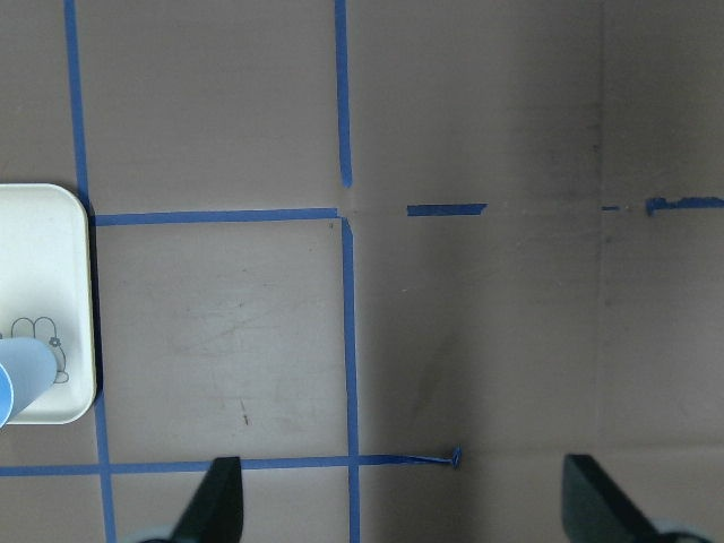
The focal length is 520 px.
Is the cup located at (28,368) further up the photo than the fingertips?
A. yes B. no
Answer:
A.
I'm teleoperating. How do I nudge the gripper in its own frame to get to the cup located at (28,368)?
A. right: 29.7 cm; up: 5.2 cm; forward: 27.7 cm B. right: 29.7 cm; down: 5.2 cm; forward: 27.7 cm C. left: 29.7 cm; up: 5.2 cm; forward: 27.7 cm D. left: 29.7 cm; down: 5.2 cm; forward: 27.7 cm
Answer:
D.
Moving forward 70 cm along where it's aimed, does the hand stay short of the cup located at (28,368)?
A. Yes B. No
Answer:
B.
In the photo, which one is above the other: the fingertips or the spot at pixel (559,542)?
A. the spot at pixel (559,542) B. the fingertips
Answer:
B.
